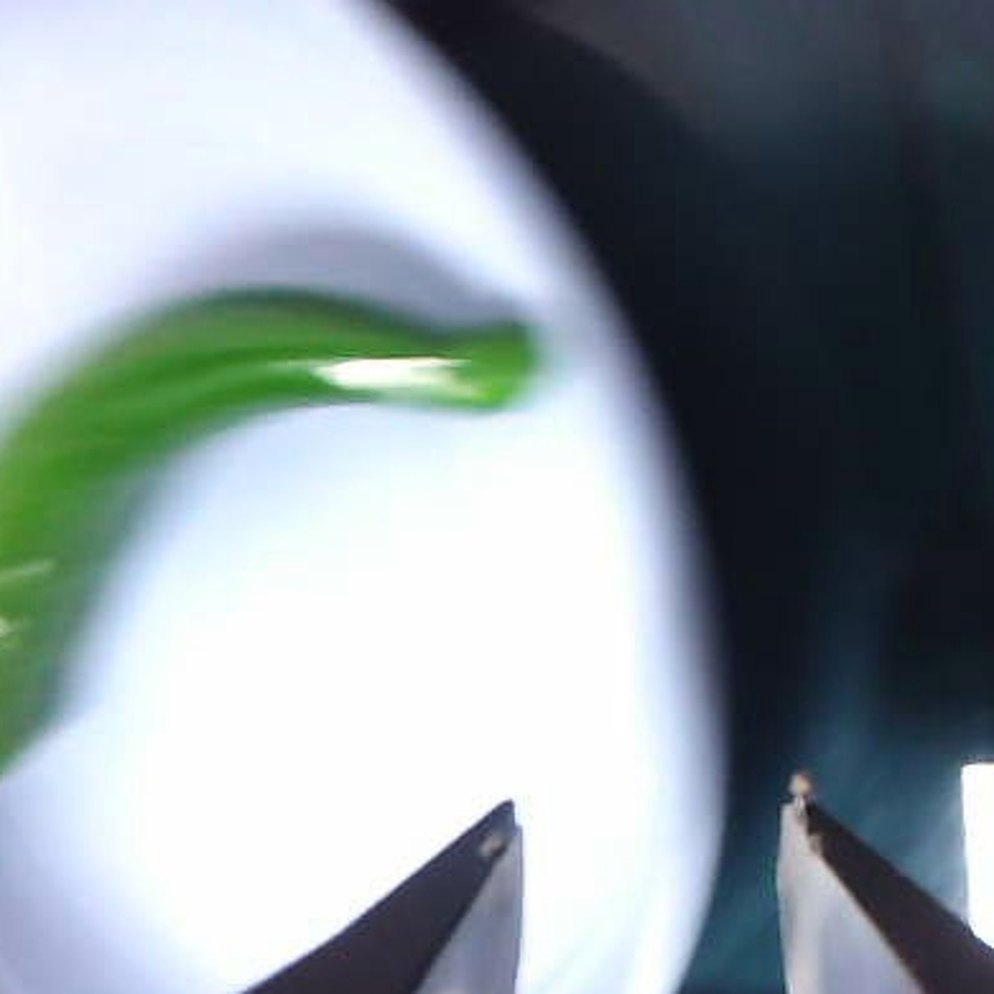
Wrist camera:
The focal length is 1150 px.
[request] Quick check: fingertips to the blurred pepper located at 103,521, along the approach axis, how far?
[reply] About 0.071 m, forward only.
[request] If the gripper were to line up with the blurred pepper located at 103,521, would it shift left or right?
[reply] Left for the blurred pepper located at 103,521.
